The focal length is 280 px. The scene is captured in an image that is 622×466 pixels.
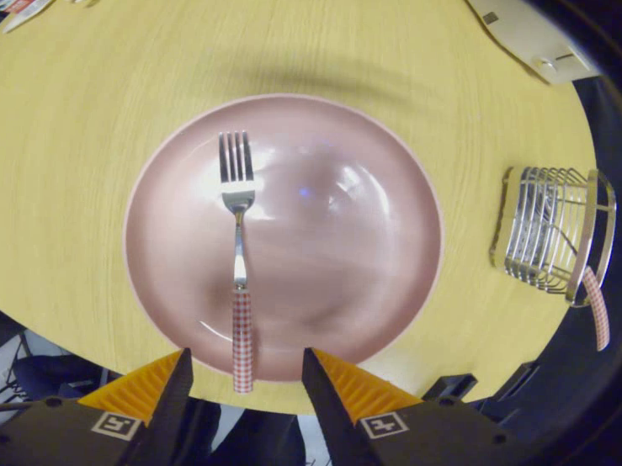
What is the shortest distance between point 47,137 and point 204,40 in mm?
184

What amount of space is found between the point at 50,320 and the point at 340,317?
28.7 cm

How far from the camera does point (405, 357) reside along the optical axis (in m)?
0.22

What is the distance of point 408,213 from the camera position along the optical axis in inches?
7.37

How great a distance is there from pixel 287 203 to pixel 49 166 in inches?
9.10

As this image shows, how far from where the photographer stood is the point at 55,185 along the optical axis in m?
0.17

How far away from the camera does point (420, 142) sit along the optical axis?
191 mm

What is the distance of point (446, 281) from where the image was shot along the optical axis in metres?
0.21

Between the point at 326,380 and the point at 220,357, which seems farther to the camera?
the point at 220,357

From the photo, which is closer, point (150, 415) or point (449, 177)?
point (150, 415)

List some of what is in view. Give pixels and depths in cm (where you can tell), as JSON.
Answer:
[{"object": "red-checked handle", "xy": [596, 308]}, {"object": "round wooden table", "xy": [46, 183], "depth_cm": 16.6}, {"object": "fork", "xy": [240, 259], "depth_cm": 18.3}, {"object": "pink plate", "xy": [349, 267], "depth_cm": 19.4}, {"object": "wire cutlery holder", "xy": [551, 231]}, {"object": "beige box", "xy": [522, 29]}]

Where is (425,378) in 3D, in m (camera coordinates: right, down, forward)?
(0.126, 0.162, 0.226)

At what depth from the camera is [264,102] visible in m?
0.16

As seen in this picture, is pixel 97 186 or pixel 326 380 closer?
pixel 326 380

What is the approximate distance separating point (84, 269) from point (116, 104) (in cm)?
17.3

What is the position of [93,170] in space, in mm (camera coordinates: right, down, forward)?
(-180, -66, 175)

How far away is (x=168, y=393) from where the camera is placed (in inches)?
3.25

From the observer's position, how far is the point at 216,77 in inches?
6.84
